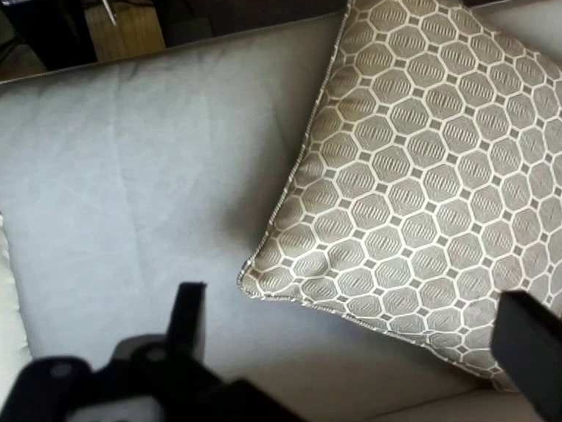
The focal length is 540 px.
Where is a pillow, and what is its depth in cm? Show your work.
Pixel: (442, 167)
Edge pixels: (386, 335), (505, 33)
Span in pixels = sqrt((505 - 386)^2 + (335 - 33)^2) = 325 px
Physical span: about 42.7 cm
Distance from the camera = focal length * physical span / span in pixels = 540 * 42.7 / 325 = 70.9 cm
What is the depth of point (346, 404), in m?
0.825
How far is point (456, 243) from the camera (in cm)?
68.7
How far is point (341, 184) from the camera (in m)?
0.682
